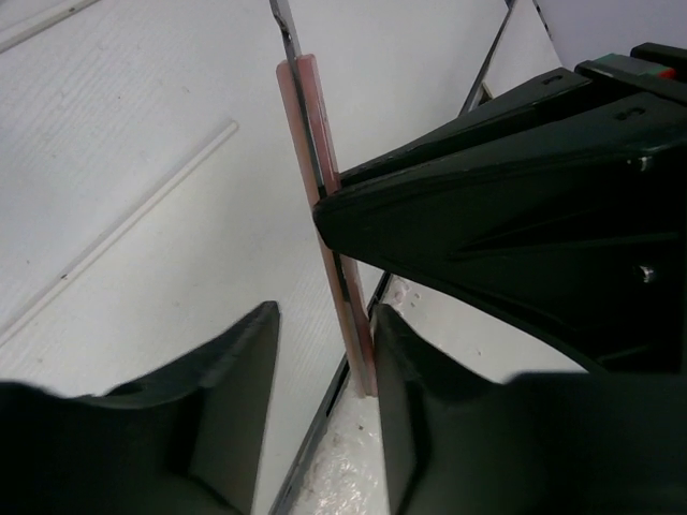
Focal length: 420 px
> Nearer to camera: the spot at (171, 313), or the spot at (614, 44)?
the spot at (171, 313)
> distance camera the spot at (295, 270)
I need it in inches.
12.9 inches
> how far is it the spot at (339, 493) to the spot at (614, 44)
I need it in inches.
26.2 inches
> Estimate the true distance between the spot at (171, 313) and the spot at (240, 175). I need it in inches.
4.2 inches
